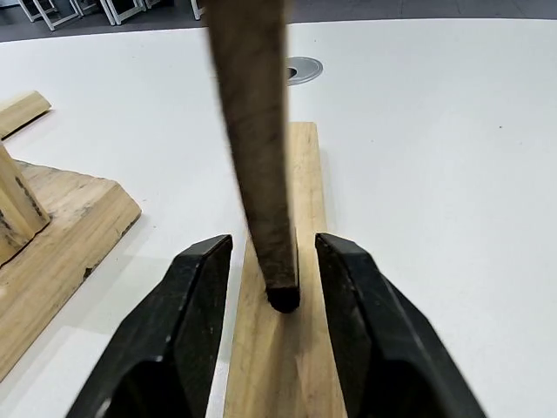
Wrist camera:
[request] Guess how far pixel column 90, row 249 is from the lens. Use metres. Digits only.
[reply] 0.149
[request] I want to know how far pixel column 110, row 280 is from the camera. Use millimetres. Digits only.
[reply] 144
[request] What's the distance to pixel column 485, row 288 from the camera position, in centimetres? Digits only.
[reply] 11.9
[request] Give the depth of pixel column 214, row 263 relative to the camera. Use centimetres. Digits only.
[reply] 7.7
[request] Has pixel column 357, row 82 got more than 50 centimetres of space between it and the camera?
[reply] nope
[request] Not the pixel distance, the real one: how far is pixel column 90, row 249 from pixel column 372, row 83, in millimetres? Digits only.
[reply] 260
